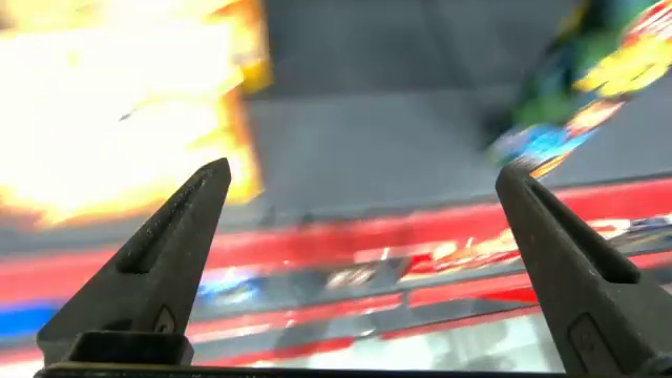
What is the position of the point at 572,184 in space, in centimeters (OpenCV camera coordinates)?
(21.8, -0.9, 31.5)

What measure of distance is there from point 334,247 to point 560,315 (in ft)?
0.693

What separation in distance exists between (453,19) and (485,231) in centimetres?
26.4

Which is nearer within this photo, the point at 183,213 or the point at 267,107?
the point at 183,213

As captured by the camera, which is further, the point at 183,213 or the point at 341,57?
the point at 341,57

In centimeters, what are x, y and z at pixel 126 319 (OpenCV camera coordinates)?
(-4.3, 2.6, 6.9)

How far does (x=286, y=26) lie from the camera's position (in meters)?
0.382

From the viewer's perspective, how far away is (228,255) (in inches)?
10.77

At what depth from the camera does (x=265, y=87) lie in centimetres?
33.6

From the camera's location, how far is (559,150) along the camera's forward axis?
0.880 feet

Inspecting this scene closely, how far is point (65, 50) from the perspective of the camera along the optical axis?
0.161 m

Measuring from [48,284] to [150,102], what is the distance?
188mm

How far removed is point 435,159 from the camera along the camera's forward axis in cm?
31.4

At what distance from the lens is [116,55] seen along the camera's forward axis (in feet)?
0.533

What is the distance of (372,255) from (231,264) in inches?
4.81

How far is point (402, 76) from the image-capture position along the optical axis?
0.361 m

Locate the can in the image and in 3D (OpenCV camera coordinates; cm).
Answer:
[583,89], at (15.8, -6.7, 21.8)

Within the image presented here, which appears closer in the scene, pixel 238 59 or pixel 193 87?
pixel 193 87
